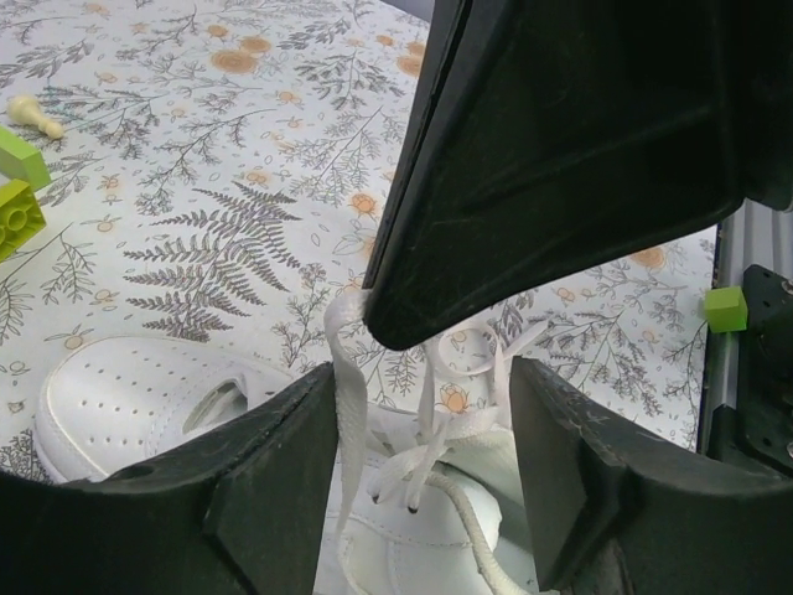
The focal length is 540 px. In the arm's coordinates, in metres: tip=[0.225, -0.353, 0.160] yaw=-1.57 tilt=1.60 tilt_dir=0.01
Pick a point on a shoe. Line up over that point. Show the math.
Shoe: pixel (139, 391)
Spot straight below the gripper: (424, 370)
Error right in the picture ~ -0.100 m
Error up in the picture ~ 0.031 m (as if seen from straight overhead; perspective puts the point's pixel below the landing spot)
Picture right, in the arm's axes = (cos(yaw), sin(yaw)) = (cos(-1.57), sin(-1.57)) = (0.001, -1.000)
Picture up, in the arm's axes = (-sin(yaw), cos(yaw)) = (1.000, 0.001)
Move = error right * picture right + error up * picture up = -0.100 * (0.001, -1.000) + 0.031 * (1.000, 0.001) = (0.031, 0.100) m
New position = tip + move = (0.225, -0.353) + (0.031, 0.100) = (0.256, -0.253) m
Length of the move = sqrt(0.031**2 + 0.100**2) = 0.105 m
Lined up before the move (within 0.02 m)? 0.105 >= 0.02, so no
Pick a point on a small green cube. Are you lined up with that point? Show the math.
Small green cube: pixel (724, 300)
Spot straight below the gripper: (424, 370)
Error right in the picture ~ 0.265 m
Error up in the picture ~ 0.191 m
Picture right, in the arm's axes = (cos(yaw), sin(yaw)) = (cos(-1.57), sin(-1.57)) = (0.001, -1.000)
Picture up, in the arm's axes = (-sin(yaw), cos(yaw)) = (1.000, 0.001)
Move = error right * picture right + error up * picture up = 0.265 * (0.001, -1.000) + 0.191 * (1.000, 0.001) = (0.191, -0.265) m
New position = tip + move = (0.225, -0.353) + (0.191, -0.265) = (0.416, -0.618) m
Length of the move = sqrt(0.191**2 + (-0.265)**2) = 0.327 m
Lined up (within 0.02 m)? 0.327 >= 0.02, so no
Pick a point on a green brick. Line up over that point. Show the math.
Green brick: pixel (4, 151)
Spot straight below the gripper: (424, 370)
Error right in the picture ~ -0.242 m
Error up in the picture ~ 0.200 m
Picture right, in the arm's axes = (cos(yaw), sin(yaw)) = (cos(-1.57), sin(-1.57)) = (0.001, -1.000)
Picture up, in the arm's axes = (-sin(yaw), cos(yaw)) = (1.000, 0.001)
Move = error right * picture right + error up * picture up = -0.242 * (0.001, -1.000) + 0.200 * (1.000, 0.001) = (0.200, 0.242) m
New position = tip + move = (0.225, -0.353) + (0.200, 0.242) = (0.425, -0.111) m
Length of the move = sqrt(0.200**2 + 0.242**2) = 0.314 m
Lined up before the move (within 0.02 m)? 0.314 >= 0.02, so no
